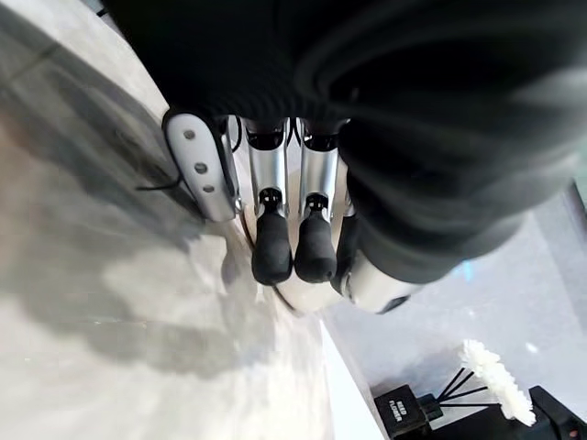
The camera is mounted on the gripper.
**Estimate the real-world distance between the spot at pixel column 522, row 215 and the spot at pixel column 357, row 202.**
around 3.7 cm

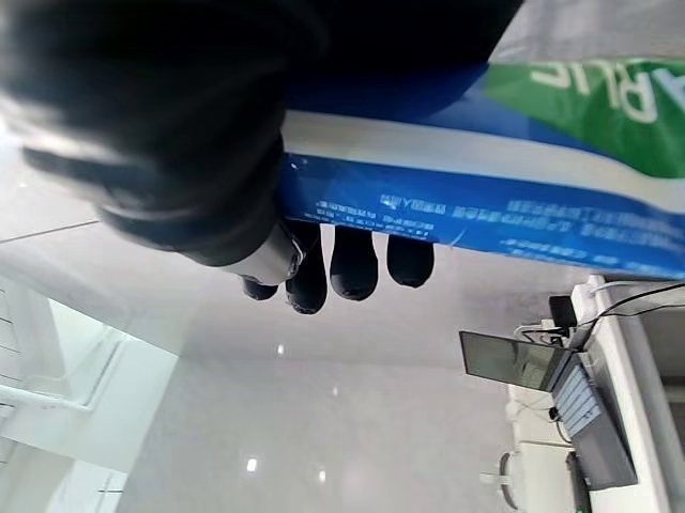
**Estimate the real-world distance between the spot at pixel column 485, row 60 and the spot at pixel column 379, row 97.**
around 2.3 cm

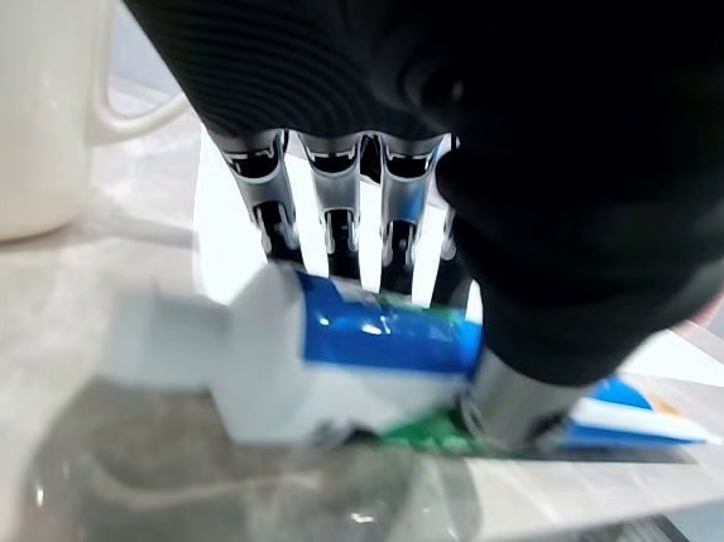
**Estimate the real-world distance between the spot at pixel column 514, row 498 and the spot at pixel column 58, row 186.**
around 18.7 cm

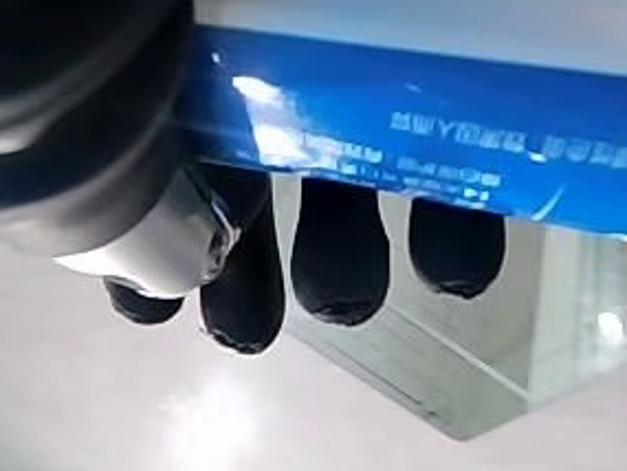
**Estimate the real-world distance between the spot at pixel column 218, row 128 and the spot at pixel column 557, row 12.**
around 4.1 cm

